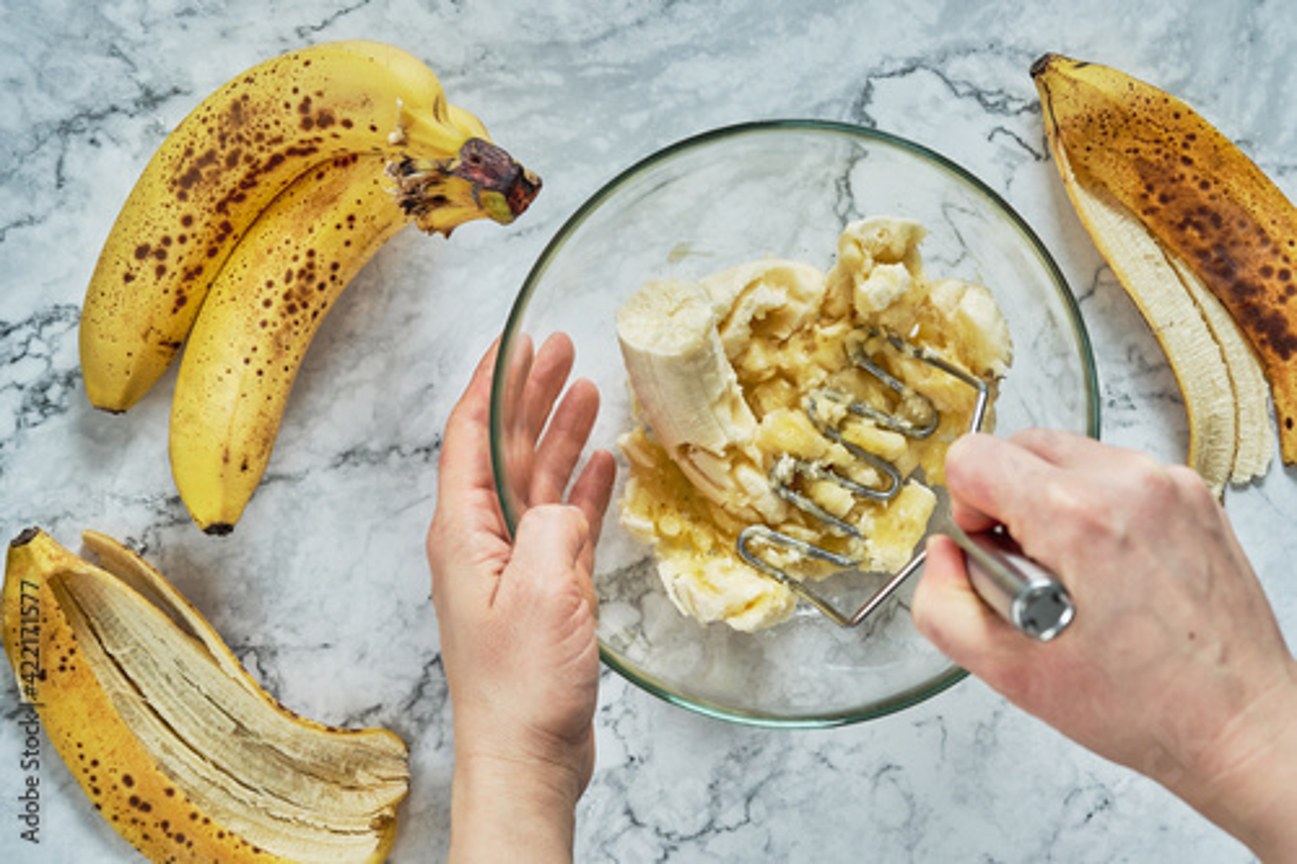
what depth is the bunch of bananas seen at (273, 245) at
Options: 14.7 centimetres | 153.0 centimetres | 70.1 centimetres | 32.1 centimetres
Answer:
70.1 centimetres
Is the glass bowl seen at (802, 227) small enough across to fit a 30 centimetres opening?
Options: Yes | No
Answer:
Yes
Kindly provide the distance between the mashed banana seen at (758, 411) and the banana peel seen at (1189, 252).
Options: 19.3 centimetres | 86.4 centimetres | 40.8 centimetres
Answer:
19.3 centimetres
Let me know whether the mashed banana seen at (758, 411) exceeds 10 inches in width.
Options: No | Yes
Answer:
No
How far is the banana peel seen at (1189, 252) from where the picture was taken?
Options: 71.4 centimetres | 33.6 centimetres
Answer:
71.4 centimetres
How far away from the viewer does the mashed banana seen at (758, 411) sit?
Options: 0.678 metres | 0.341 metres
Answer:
0.678 metres
